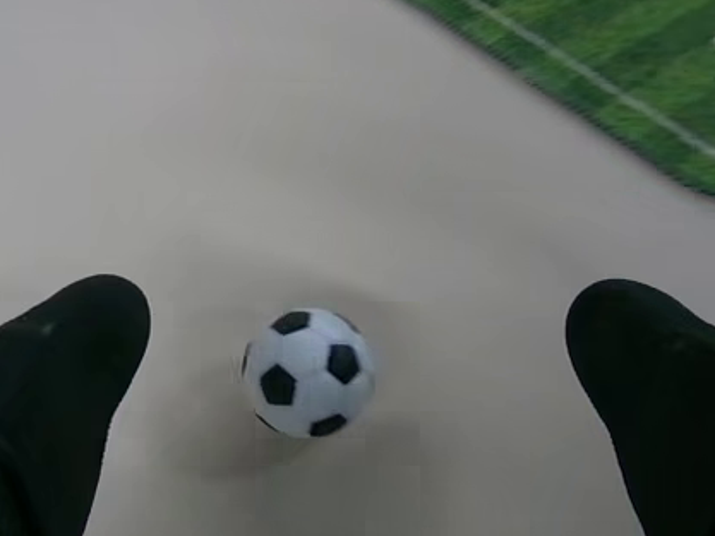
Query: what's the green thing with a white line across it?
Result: It looks like a mat or board printed like a grass sports field.
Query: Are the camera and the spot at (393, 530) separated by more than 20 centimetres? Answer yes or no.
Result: no
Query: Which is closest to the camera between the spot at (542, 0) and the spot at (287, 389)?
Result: the spot at (287, 389)
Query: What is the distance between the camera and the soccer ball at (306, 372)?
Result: 10.4 centimetres
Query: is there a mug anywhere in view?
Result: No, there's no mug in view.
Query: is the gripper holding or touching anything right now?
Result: No, the fingers are open and not touching anything.
